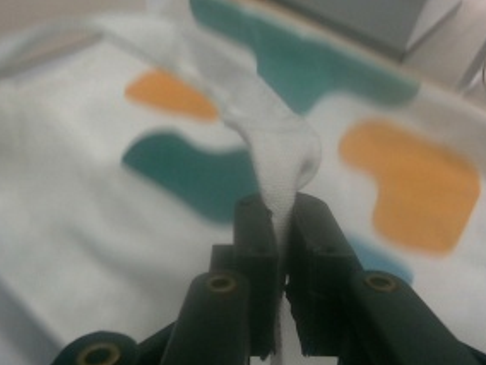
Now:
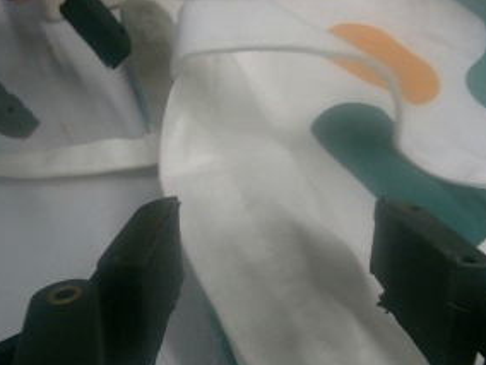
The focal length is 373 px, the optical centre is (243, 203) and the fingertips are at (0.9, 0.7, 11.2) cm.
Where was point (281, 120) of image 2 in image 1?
[91, 158]
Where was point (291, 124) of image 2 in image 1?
[102, 159]
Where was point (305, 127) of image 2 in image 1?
[115, 159]
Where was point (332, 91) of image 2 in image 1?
[140, 125]
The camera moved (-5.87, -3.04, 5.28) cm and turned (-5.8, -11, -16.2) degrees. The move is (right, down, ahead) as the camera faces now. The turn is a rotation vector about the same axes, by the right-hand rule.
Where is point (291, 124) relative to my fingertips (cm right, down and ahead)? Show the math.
Match in image 1: (102, 159)
Lens distortion: small
Corrected for the turn = (102, 159) rotated by (5.8, 11, 16.2) degrees = (199, 97)
Shift in x = 199 − 291 = -92 px
Pixels from centre = 199 − 243 = -44 px
Depth = (focal length × move right − pixels from centre × move ahead) ÷ shift = (373 × (-5.87) − (-44) × 5.28) ÷ (-92) = (-2189.51 − (-232.32)) ÷ (-92) = -1957.19 ÷ (-92) = 21.3 cm
Right of the camera = (x − centre x) × depth ÷ focal length = (291 − 243) × 21.3 ÷ 373 = 2.7 cm
Down from the camera = (y − centre y) × depth ÷ focal length = (124 − 203) × 21.3 ÷ 373 = -4.5 cm
From the fingertips = (right, down, depth) − fingertips = (2.7, -4.5, 21.3) − (0.9, 0.7, 11.2) = (1.8, -5.2, 10.1) cm
Would the fingertips close on that exact spot? no
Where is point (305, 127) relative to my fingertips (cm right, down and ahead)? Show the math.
Match in image 1: (115, 159)
Lens distortion: small
Corrected for the turn = (115, 159) rotated by (5.8, 11, 16.2) degrees = (210, 100)
Shift in x = 210 − 305 = -95 px
Pixels from centre = 210 − 243 = -33 px
Depth = (focal length × move right − pixels from centre × move ahead) ÷ shift = (373 × (-5.87) − (-33) × 5.28) ÷ (-95) = (-2189.51 − (-174.24)) ÷ (-95) = -2015.27 ÷ (-95) = 21.2 cm
Right of the camera = (x − centre x) × depth ÷ focal length = (305 − 243) × 21.2 ÷ 373 = 3.5 cm
Down from the camera = (y − centre y) × depth ÷ focal length = (127 − 203) × 21.2 ÷ 373 = -4.3 cm
From the fingertips = (right, down, depth) − fingertips = (3.5, -4.3, 21.2) − (0.9, 0.7, 11.2) = (2.6, -5.0, 10.0) cm
Would the fingertips close on that exact spot? no
